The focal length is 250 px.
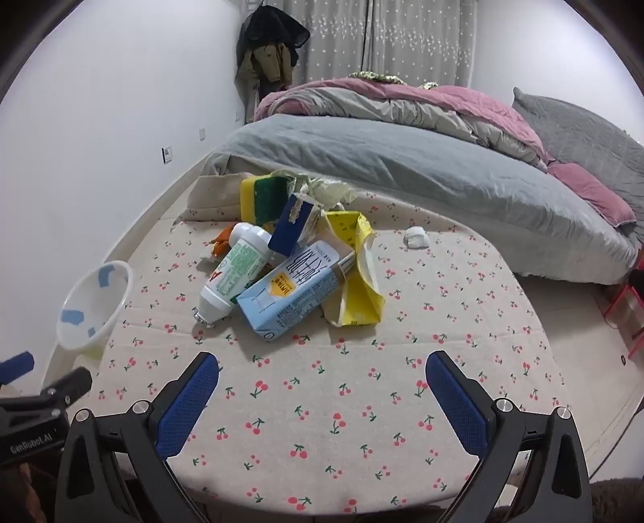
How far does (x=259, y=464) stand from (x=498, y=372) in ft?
0.850

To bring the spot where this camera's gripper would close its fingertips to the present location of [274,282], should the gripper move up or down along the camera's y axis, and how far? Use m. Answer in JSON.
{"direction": "up", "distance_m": 0.037}

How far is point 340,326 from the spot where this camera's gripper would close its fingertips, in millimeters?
131

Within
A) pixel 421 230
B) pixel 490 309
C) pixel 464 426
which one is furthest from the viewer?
pixel 421 230

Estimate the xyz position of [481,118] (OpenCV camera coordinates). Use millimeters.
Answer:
(769, -808, 825)

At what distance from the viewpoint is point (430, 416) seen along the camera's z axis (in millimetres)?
189

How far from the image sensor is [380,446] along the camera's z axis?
172 mm

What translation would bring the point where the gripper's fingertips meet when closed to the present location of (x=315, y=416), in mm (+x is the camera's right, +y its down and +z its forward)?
(-8, 77, 62)

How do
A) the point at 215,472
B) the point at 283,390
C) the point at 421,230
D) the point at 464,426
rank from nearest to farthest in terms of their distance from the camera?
the point at 464,426 → the point at 215,472 → the point at 283,390 → the point at 421,230

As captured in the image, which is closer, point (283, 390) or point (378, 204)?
point (283, 390)

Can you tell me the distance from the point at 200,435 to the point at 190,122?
1669 millimetres

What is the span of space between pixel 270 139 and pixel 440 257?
335 mm

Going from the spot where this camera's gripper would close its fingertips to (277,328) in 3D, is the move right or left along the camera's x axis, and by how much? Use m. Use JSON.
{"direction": "left", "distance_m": 0.044}

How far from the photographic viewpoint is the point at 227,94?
1610mm

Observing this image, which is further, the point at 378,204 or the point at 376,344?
the point at 378,204

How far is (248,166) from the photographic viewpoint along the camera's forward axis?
346 mm

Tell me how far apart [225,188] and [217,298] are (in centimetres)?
20.8

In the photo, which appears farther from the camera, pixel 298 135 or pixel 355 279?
pixel 298 135

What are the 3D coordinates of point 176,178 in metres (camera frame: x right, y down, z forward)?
(-0.832, -0.594, 1.132)

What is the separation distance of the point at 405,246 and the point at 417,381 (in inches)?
8.47

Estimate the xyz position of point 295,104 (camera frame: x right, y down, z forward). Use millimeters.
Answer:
(-114, -734, 821)

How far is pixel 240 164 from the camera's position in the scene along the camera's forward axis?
34.3 centimetres

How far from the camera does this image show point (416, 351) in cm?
23.9

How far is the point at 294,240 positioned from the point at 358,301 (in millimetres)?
87

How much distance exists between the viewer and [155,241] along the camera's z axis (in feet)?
2.884

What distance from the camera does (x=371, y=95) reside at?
34.28 inches

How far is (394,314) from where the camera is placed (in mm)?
274
